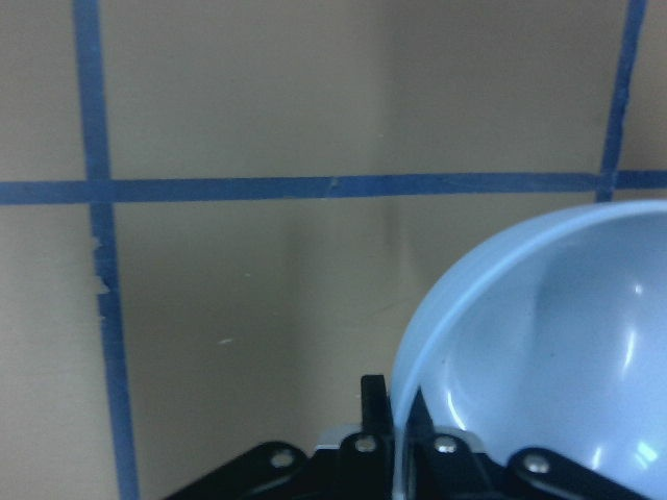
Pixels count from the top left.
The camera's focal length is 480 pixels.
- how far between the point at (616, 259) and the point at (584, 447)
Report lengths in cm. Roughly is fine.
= 8
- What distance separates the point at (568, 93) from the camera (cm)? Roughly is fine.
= 23
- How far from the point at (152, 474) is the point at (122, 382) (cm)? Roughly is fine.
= 6
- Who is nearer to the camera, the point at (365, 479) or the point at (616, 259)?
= point at (365, 479)
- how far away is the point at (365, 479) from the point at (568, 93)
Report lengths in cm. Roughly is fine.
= 21
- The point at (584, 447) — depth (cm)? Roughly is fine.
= 19
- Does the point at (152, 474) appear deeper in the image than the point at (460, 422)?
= Yes.
